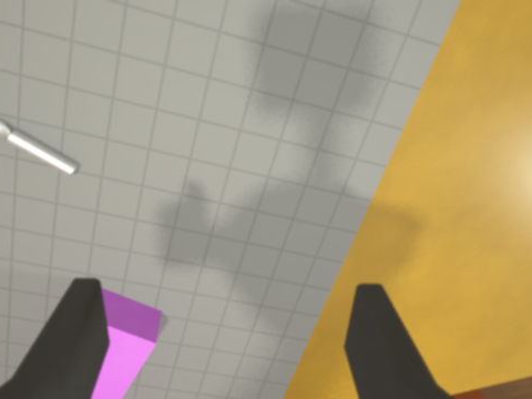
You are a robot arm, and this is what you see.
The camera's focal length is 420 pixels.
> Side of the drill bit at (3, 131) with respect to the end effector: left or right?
Left
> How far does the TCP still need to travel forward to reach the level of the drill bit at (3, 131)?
101 millimeters
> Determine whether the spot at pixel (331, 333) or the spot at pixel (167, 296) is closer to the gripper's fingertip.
The spot at pixel (167, 296)
